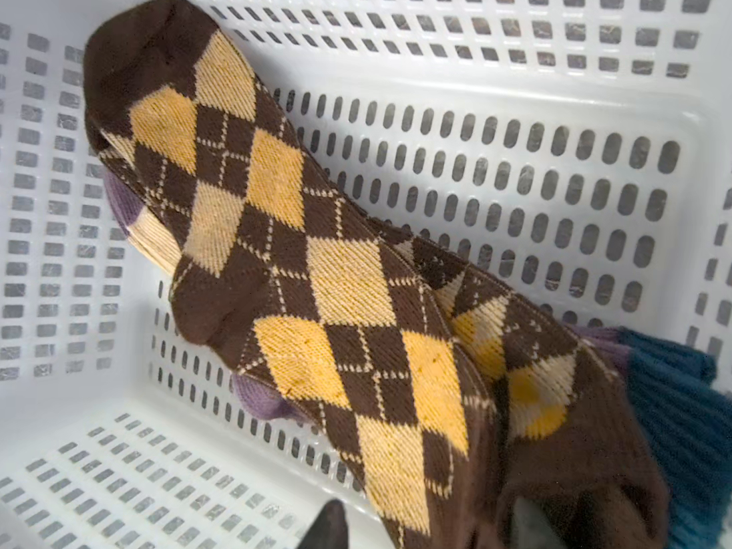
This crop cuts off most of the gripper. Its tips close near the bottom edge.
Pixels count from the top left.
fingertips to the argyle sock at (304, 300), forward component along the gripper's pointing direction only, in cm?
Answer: Approx. 8.0 cm
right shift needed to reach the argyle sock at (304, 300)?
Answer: No
